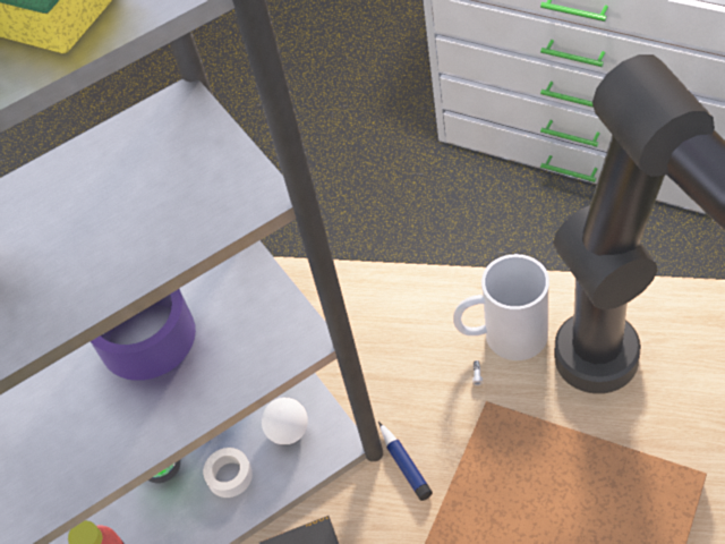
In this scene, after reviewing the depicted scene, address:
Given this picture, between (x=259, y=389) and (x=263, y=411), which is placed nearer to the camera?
(x=259, y=389)

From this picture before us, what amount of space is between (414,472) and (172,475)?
0.878 feet

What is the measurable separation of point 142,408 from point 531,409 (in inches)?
17.39

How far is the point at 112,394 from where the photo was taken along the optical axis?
100.8cm

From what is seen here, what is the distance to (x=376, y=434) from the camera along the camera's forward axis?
1142 mm

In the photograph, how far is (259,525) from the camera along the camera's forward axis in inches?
45.09

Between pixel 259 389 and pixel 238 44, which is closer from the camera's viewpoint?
pixel 259 389

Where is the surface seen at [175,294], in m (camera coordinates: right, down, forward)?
(-0.176, 0.021, 1.007)

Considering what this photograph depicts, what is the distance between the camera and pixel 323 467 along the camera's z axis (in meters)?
1.17

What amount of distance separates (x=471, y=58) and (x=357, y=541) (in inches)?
50.54

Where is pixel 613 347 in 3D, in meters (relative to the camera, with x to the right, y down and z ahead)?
(0.270, 0.081, 1.154)

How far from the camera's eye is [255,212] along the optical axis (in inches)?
32.87

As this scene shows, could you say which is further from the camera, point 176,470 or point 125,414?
point 176,470

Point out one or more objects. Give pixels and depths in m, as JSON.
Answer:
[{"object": "ball", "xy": [284, 421], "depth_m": 1.156}, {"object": "mug", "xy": [510, 323], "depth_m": 1.173}, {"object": "marker", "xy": [406, 465], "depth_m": 1.156}]

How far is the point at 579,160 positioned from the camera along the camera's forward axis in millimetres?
2261

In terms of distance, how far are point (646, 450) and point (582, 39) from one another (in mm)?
1057

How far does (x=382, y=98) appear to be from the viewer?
2554 mm

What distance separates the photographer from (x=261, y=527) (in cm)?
115.0
